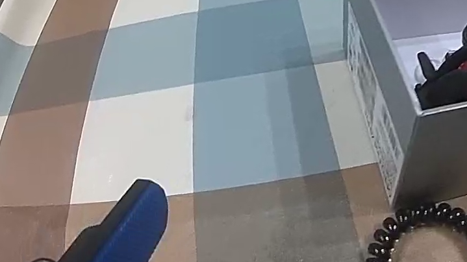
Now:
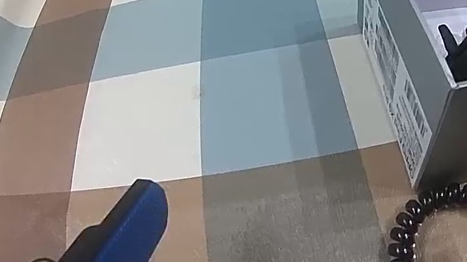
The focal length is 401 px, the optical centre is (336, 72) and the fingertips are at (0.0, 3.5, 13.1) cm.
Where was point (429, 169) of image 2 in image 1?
[403, 189]
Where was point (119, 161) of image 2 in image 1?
[116, 177]
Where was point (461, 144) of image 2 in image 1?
[434, 166]
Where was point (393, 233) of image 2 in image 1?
[370, 248]
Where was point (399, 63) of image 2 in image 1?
[376, 90]
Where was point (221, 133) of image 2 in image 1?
[211, 152]
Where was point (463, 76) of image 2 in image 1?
[433, 103]
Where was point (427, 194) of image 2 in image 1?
[404, 212]
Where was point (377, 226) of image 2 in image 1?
[356, 241]
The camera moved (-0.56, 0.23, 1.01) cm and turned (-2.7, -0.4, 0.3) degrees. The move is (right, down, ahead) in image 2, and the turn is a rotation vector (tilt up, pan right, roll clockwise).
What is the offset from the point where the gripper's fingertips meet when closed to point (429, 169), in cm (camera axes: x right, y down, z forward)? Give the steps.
Same point in image 1: (403, 189)
Lens distortion: small
Corrected for the turn = (403, 189) rotated by (2.7, 0.4, -0.3) degrees = (406, 169)
Disparity in x = 406 - 429 = -23 px
Pixels from centre = 406 - 336 = 70 px
Depth = (focal length · move right - pixels from centre · move ahead) / disparity = (401 · (-0.56) - 70 · 1.01) / (-23) = (-224.56 - 70.7) / (-23) = -295.26 / (-23) = 12.8 cm
Right of the camera = (x - centre x) · depth / focal length = (429 - 336) · 12.8 / 401 = 3.0 cm
Down from the camera = (y - centre y) · depth / focal length = (169 - 72) · 12.8 / 401 = 3.1 cm
Offset = (right, down, depth) - fingertips = (3.0, 3.1, 12.8) - (0.0, 3.5, 13.1) = (3.0, -0.4, -0.3) cm
Is that point where the fingertips would close? maybe
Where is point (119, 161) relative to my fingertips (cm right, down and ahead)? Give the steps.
Same point in image 1: (116, 177)
Lens distortion: too large to triangulate
Depth ≈ 15.1 cm
Right of the camera ≈ -9.3 cm
Down from the camera ≈ 3.8 cm
Offset = (right, down, depth) - fingertips = (-9.3, 3.8, 15.1) - (0.0, 3.5, 13.1) = (-9.3, 0.3, 2.0) cm
Is that point where the fingertips would close? no
